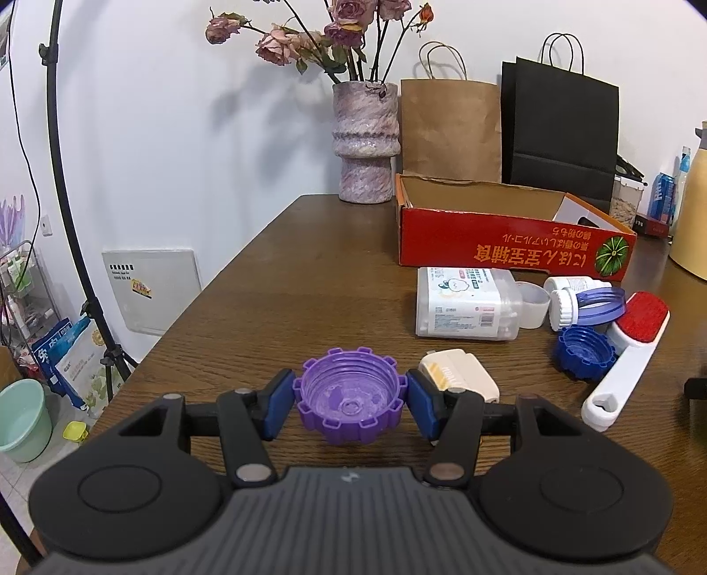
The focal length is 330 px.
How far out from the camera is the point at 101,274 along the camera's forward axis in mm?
952

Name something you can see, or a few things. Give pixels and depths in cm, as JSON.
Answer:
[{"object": "purple toothed cap", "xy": [351, 392], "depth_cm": 14.6}, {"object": "vase", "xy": [365, 141], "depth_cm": 54.8}, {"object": "wooden table", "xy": [274, 300], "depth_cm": 31.5}]

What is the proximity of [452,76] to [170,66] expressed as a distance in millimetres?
689

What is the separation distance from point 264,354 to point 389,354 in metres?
0.095

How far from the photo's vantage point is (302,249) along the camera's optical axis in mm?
427

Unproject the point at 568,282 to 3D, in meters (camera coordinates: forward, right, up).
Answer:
(0.285, 0.222, 0.013)

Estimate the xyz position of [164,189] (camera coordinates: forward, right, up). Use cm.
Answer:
(77.3, -51.7, 29.1)

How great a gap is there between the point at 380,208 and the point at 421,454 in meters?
0.494

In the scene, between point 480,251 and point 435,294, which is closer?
point 435,294

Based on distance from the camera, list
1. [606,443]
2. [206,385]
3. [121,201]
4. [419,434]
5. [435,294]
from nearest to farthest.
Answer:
[606,443]
[419,434]
[206,385]
[435,294]
[121,201]

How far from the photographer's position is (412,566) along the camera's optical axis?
36mm

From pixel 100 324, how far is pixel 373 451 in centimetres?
70.3

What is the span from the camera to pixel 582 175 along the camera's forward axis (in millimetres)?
515

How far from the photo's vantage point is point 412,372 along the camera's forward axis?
139 millimetres

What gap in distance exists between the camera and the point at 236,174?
73.6cm

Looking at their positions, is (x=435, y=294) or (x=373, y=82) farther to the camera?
(x=373, y=82)

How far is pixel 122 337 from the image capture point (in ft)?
3.586

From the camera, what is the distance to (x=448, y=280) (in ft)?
0.830
